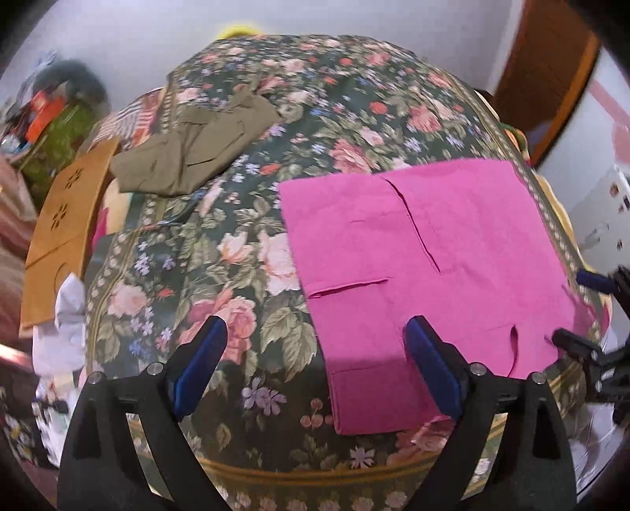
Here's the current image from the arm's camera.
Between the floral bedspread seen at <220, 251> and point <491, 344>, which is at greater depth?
It would be the floral bedspread seen at <220, 251>.
